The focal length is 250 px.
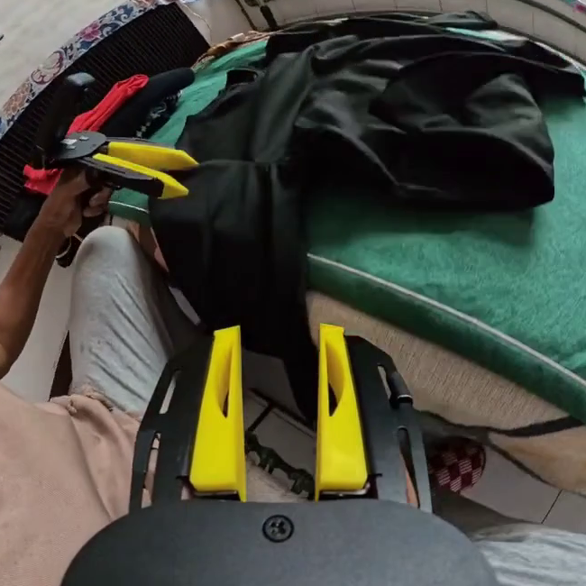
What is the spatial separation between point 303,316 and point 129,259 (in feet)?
1.060

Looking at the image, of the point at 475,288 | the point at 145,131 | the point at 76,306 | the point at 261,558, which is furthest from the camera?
the point at 145,131

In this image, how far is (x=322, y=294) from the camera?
20.8cm

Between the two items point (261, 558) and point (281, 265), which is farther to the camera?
point (281, 265)

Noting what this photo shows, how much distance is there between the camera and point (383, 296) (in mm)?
173

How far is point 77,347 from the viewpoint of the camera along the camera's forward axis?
30.0 centimetres

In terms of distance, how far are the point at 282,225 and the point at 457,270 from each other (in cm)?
14.3

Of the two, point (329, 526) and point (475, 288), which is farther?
point (475, 288)

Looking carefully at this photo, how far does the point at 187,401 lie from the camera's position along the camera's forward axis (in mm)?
75

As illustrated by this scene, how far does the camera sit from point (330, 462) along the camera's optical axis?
0.058 metres

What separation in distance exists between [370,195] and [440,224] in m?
0.066

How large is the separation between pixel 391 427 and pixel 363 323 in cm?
12.4

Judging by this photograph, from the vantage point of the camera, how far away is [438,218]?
7.11 inches

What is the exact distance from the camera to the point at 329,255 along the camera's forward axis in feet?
0.663

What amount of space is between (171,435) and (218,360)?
0.117 feet

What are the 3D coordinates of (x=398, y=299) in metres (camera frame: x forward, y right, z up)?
(0.166, 0.073, -0.003)

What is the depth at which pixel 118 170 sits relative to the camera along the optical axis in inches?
7.77

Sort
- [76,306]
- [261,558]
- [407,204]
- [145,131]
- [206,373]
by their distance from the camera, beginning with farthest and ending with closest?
1. [145,131]
2. [76,306]
3. [407,204]
4. [206,373]
5. [261,558]

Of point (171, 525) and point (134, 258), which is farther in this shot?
point (134, 258)

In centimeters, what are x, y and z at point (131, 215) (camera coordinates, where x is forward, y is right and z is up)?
(39.0, -28.3, 14.6)

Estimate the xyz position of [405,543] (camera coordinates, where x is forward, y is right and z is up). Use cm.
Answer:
(3.2, 2.4, -5.0)

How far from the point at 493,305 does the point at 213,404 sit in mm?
174

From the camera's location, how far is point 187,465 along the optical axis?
55 mm
